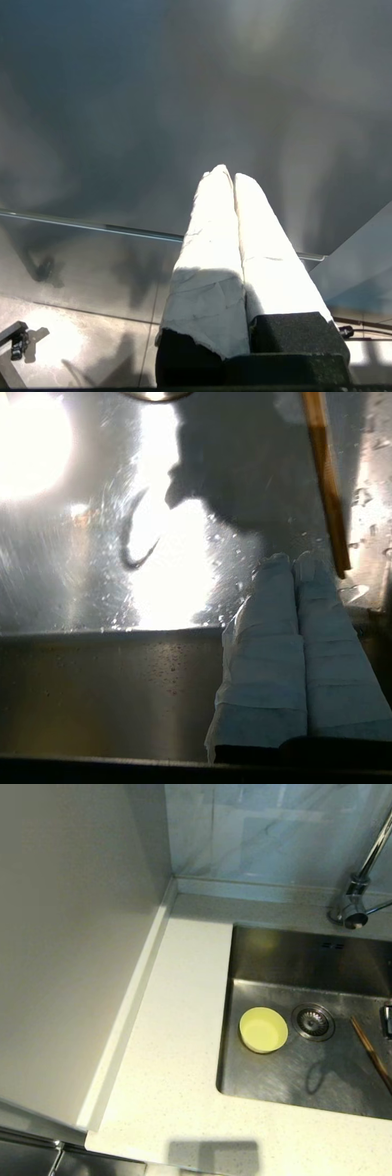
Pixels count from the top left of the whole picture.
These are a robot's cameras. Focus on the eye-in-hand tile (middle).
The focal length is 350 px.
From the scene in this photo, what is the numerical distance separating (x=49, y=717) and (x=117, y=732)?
5.7 cm

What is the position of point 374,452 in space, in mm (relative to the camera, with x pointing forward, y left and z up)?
(293, -160, 123)

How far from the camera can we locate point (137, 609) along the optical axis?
0.353m

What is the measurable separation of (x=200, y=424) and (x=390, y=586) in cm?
24.3

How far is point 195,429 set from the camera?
29.6 centimetres

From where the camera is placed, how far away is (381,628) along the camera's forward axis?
0.342 m

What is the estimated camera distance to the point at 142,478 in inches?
12.25

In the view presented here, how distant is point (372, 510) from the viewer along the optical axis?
12.27 inches

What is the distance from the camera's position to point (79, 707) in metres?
0.294

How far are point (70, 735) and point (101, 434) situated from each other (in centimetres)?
23.8

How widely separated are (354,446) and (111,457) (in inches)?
8.23

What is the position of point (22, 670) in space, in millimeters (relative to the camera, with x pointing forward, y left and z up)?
(335, 149, -72)

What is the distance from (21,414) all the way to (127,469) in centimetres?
8.4

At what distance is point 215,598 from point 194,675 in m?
0.079

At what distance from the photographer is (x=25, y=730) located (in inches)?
11.63

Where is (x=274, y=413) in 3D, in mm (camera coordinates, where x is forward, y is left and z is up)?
(288, -66, 147)

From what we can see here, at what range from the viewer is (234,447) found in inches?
11.77

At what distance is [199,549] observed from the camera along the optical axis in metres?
0.331
